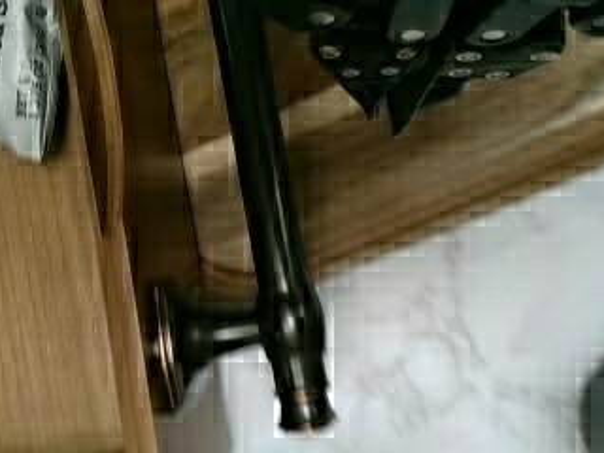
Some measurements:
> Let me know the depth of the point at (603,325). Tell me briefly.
Approximately 30.0 cm.
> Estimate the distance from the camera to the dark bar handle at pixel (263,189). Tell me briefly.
Roughly 23.9 cm from the viewpoint.
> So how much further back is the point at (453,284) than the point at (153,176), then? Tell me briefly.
Roughly 4.8 cm.
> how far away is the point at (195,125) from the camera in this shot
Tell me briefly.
31.1 cm.
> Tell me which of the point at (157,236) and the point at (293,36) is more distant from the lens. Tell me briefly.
My answer is the point at (293,36).
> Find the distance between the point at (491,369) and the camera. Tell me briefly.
It's about 30.4 cm away.
